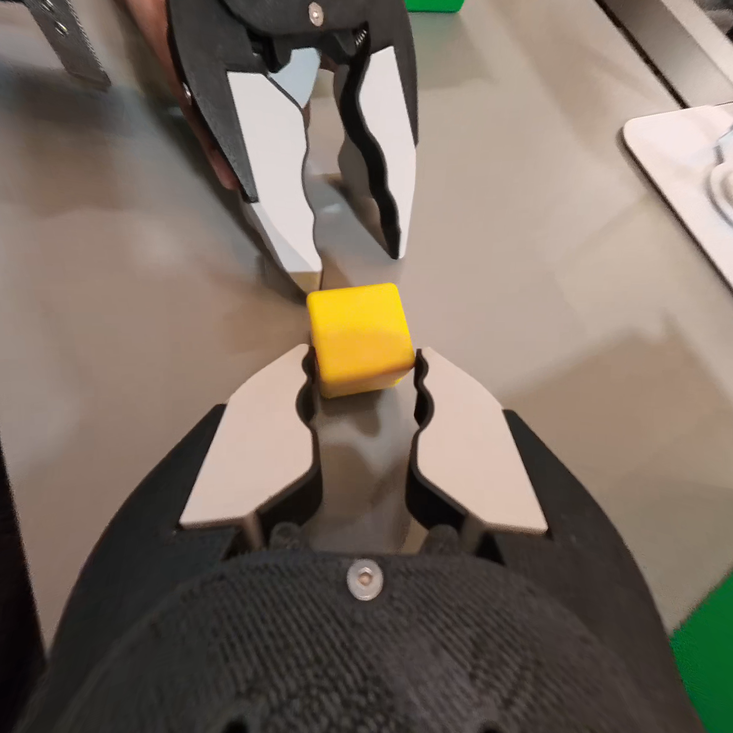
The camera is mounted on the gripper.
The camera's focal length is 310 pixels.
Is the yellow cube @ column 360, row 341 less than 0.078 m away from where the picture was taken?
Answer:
No.
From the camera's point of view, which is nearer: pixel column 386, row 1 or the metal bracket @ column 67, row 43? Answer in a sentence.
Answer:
Between the metal bracket @ column 67, row 43 and pixel column 386, row 1, the nearer to the camera turns out to be pixel column 386, row 1.
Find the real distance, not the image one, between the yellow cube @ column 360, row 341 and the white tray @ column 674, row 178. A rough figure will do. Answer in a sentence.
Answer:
The distance from the yellow cube @ column 360, row 341 to the white tray @ column 674, row 178 is 0.34 m.
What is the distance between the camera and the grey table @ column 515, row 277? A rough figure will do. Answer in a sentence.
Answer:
By my estimate, the grey table @ column 515, row 277 is 0.21 m from the camera.
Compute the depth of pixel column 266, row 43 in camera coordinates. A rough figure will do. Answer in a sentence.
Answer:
In camera coordinates, pixel column 266, row 43 has a depth of 0.12 m.
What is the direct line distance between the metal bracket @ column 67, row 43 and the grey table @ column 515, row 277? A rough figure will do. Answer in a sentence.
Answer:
The estimated distance from the grey table @ column 515, row 277 to the metal bracket @ column 67, row 43 is 0.28 m.
